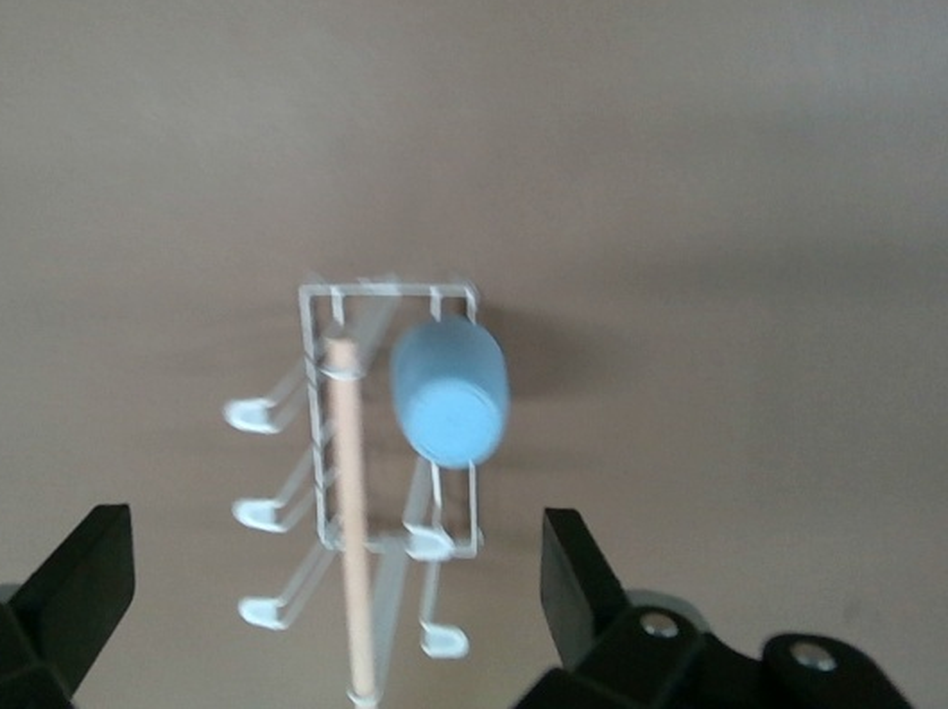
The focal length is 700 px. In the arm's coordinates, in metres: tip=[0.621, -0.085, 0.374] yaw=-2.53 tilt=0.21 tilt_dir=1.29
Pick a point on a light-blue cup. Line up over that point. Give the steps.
Light-blue cup: at (448, 364)
Going straight down, the gripper lands at: (447, 260)
Offset right in the image ≈ 0.011 m
Offset up in the image ≈ -0.035 m
Image right, in the arm's axes = (cos(yaw), sin(yaw)) = (cos(-2.53), sin(-2.53)) = (-0.819, -0.574)
Image up, in the arm's axes = (-sin(yaw), cos(yaw)) = (0.574, -0.819)
Move = offset right × image right + offset up × image up = 0.011 × (-0.819, -0.574) + (-0.035) × (0.574, -0.819) = (-0.029, 0.022) m
New position = tip + move = (0.621, -0.085) + (-0.029, 0.022) = (0.592, -0.063) m
Distance to move = √((-0.029)² + 0.022²) = 0.036 m
Lined up before the move (within 0.02 m)? 0.036 ≥ 0.02, so no
